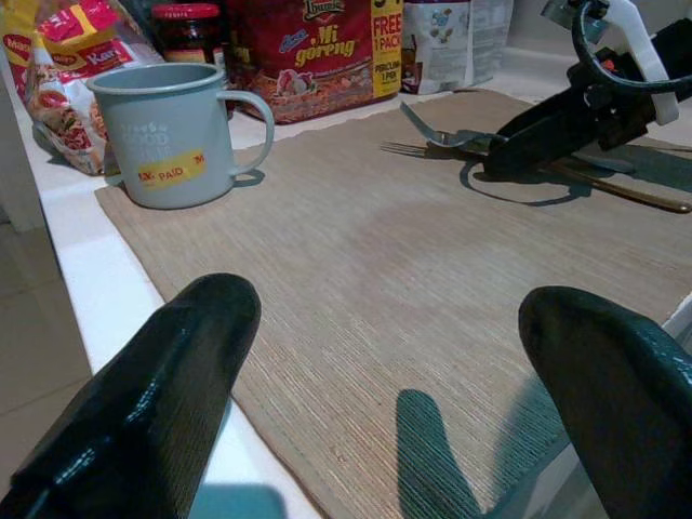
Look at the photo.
Measure the spot at pixel (98, 248) to the spot at pixel (194, 209), straight line. (Unit: cm)
Somewhere around 6.4 cm.
Give me the difference in range between the spot at pixel (529, 131) and the spot at pixel (207, 444), the first being farther. (Unit: cm)
Close to 22.0 cm.
How far away from the viewer does the spot at pixel (161, 328) sit? (Unit: cm)
The depth is 7.4 cm.
Say how far the spot at pixel (529, 131) is from the spot at pixel (207, 444). (Unit: cm)
Around 29.1 cm, point to point.
